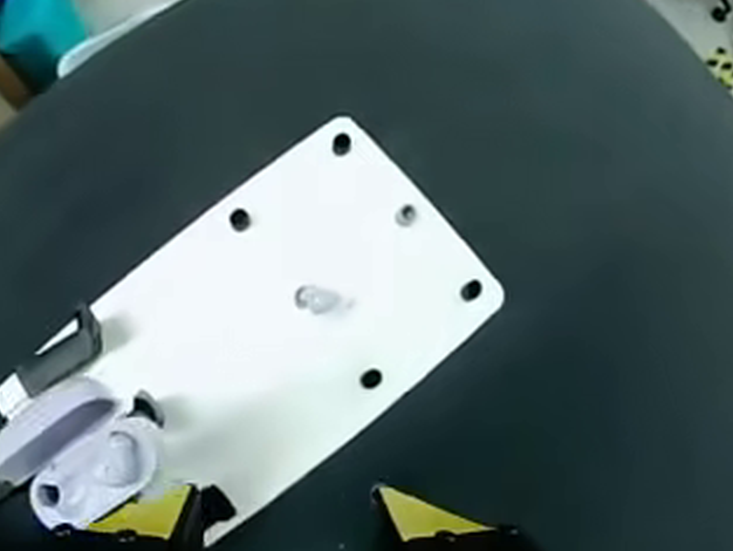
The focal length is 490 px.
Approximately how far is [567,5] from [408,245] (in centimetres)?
29.7

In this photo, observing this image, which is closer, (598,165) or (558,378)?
(558,378)

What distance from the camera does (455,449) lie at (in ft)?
0.934

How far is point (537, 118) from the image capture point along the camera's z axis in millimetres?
345

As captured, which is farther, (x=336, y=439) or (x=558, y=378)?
(x=558, y=378)

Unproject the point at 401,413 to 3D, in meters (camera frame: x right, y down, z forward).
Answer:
(0.022, 0.081, 0.285)

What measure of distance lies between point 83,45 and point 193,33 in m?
0.833

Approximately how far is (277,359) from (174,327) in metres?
0.064

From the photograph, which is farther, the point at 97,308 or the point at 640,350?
the point at 640,350

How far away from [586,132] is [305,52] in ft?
0.724

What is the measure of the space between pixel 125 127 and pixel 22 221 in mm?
99

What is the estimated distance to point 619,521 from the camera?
0.288 meters

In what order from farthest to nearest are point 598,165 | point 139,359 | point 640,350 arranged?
point 598,165 > point 640,350 > point 139,359

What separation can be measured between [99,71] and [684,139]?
0.491m

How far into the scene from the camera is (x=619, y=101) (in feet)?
1.189

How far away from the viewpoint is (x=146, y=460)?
13.2 cm

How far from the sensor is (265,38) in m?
0.334

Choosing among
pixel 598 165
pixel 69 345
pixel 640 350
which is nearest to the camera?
pixel 69 345

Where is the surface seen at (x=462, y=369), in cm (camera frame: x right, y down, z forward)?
(6.0, 5.6, 29.6)

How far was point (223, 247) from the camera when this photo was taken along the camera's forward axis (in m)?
0.286

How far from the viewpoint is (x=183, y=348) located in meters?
0.269

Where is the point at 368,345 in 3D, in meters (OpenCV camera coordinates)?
(0.002, 0.040, 0.283)

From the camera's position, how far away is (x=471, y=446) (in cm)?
28.6
